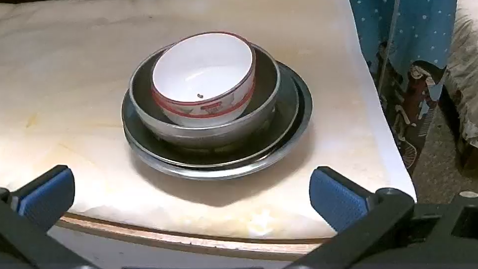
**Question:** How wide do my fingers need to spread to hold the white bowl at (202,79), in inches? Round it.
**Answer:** Looks like 3 inches.

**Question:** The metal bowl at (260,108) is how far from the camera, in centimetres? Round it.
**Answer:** Around 25 centimetres.

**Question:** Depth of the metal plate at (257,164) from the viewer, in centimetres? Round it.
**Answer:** Looks like 25 centimetres.

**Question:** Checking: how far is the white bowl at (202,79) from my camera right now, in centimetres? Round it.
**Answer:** Depth: 28 centimetres.

